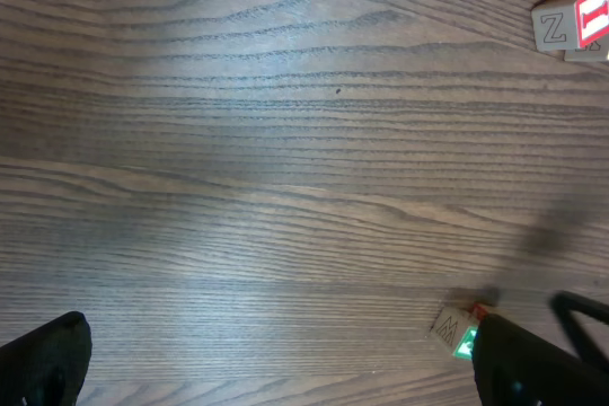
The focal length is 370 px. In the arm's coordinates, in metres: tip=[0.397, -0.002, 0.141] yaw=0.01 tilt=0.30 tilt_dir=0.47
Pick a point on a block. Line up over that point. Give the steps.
Block: at (572, 21)
Spot straight below the gripper: (213, 184)
Offset right in the image ≈ 0.225 m
Offset up in the image ≈ 0.099 m
Image right, in the arm's axes = (cos(yaw), sin(yaw)) = (cos(0.01), sin(0.01)) = (1.000, 0.010)
Image up, in the arm's axes = (-sin(yaw), cos(yaw)) = (-0.010, 1.000)
Move = offset right · image right + offset up · image up = 0.225 · (1.000, 0.010) + 0.099 · (-0.010, 1.000) = (0.224, 0.101) m
Goal = tip + move = (0.397, -0.002) + (0.224, 0.101) = (0.621, 0.099) m
Distance to move = √(0.224² + 0.101²) = 0.246 m
Lined up already (within 0.02 m)? 0.246 ≥ 0.02, so no
